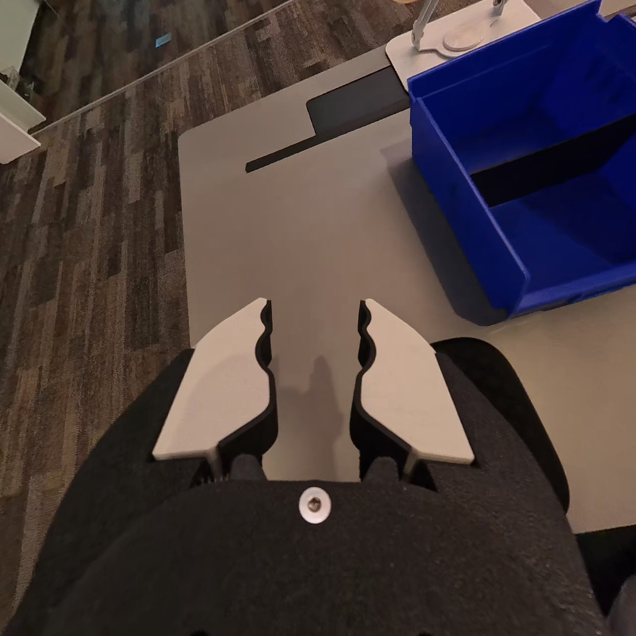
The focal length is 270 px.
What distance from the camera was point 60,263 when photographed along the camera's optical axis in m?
1.693

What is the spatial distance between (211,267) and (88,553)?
0.424 meters

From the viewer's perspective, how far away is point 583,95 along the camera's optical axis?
1.070 ft

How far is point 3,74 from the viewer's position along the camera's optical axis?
2.284 m

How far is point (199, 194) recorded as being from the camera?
489 millimetres

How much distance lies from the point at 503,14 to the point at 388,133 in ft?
0.950

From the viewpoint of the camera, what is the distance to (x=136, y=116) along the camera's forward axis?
201.6cm

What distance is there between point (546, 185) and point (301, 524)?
17.90 inches

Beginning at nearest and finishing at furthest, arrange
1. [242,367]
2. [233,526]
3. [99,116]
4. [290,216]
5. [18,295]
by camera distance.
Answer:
[233,526] < [242,367] < [290,216] < [18,295] < [99,116]

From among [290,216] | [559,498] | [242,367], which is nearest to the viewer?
[242,367]

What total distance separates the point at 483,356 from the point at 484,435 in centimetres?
25.7

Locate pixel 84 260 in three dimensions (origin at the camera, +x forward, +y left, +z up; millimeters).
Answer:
(1640, 1435, 355)

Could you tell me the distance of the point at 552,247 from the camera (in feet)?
1.047

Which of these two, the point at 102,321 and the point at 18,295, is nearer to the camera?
the point at 102,321

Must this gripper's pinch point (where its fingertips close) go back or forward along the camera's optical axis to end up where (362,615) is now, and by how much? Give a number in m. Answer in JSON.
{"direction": "back", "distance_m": 0.106}

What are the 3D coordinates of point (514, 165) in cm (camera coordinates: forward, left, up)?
(28.6, -21.1, 16.4)

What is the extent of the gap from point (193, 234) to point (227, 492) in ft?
1.607

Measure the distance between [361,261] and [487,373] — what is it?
20.2 cm

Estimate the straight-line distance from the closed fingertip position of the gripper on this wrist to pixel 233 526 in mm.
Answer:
108

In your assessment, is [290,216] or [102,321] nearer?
[290,216]

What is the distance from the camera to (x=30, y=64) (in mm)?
2841

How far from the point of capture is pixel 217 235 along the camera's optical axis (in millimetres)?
449

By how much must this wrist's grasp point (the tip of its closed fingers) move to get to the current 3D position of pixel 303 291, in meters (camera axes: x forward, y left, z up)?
(0.234, 0.019, 0.029)

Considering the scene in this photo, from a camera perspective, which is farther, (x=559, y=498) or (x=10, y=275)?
(x=10, y=275)

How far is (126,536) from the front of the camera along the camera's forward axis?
4.5cm

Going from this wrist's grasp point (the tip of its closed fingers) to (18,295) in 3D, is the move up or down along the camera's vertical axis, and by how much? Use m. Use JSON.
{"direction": "up", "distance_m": 0.132}

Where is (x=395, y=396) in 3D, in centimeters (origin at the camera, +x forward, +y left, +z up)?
(7.6, -2.2, -2.3)
